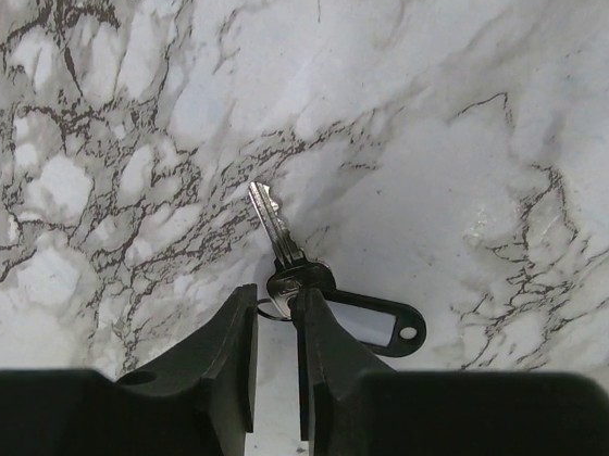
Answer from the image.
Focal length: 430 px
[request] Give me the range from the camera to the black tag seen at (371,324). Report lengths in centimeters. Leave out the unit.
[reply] 15.2
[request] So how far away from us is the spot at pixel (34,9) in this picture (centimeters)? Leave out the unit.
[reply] 14.2
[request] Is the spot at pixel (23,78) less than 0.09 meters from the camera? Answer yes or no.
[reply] No.
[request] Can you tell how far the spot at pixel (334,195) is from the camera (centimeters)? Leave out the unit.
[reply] 14.2
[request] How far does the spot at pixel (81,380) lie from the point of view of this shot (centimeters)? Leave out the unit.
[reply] 4.1
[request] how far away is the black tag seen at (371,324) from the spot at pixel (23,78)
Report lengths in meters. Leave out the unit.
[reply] 0.152
